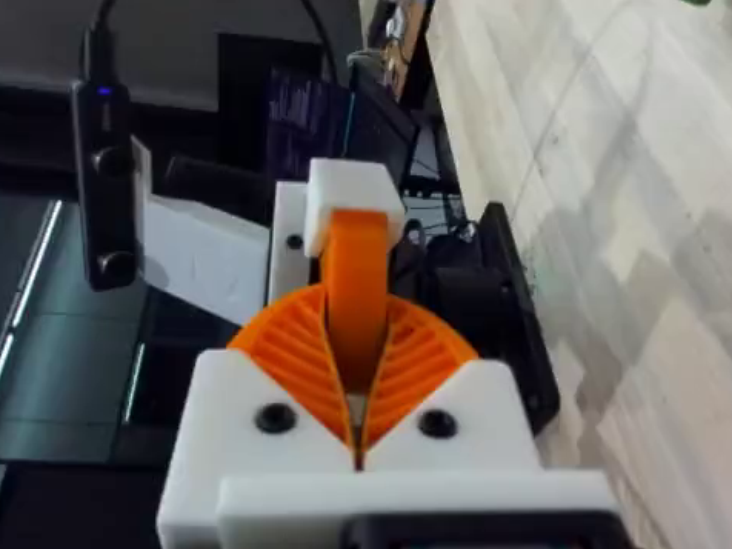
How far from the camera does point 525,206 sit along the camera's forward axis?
0.451 m

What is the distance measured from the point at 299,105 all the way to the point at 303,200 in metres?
0.946

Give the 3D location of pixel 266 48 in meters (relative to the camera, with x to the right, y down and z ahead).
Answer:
(-0.332, -0.757, 1.857)

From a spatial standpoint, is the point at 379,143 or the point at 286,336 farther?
the point at 379,143

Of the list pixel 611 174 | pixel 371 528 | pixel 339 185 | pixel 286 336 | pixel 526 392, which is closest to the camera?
pixel 371 528

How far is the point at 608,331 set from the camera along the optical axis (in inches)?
12.95

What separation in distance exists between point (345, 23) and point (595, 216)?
275.5 centimetres

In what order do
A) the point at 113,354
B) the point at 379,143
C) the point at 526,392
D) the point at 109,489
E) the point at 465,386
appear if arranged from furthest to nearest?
the point at 113,354
the point at 109,489
the point at 379,143
the point at 526,392
the point at 465,386

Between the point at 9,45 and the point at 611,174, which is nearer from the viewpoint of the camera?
the point at 611,174

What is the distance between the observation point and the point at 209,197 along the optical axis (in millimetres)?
335

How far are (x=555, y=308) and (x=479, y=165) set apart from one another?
0.219 metres

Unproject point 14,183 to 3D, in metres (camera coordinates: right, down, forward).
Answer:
(-2.002, -0.518, 3.118)

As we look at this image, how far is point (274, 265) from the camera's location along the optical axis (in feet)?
0.894

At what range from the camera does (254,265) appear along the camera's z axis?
29.4cm

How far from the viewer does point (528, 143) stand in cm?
45.6

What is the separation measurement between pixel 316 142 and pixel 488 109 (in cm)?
68.4

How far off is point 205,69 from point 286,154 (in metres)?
2.483

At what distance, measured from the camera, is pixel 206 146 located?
3.517 m

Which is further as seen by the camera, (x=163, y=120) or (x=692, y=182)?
(x=163, y=120)

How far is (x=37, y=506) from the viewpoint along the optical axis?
1481 millimetres

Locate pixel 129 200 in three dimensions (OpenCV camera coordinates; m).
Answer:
(-0.135, -0.042, 0.315)

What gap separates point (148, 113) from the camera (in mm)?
3524

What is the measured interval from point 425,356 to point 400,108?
2.841 feet
